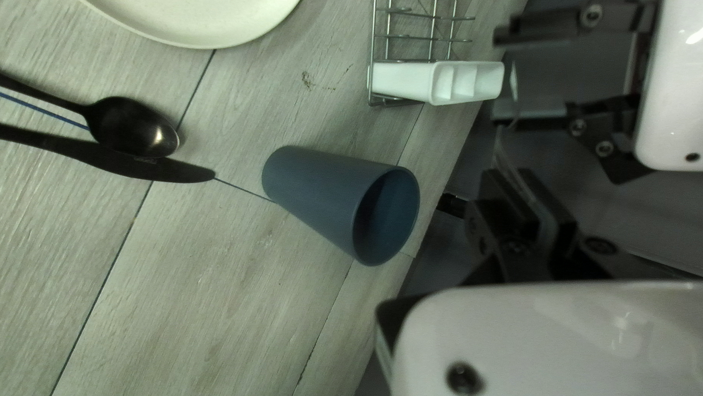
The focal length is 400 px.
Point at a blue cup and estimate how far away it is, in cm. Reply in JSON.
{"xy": [322, 190], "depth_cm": 32.2}
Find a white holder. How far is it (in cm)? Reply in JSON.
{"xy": [439, 82], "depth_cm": 41.0}
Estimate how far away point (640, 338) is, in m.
0.072
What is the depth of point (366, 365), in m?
0.681
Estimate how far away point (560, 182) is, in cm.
64.9
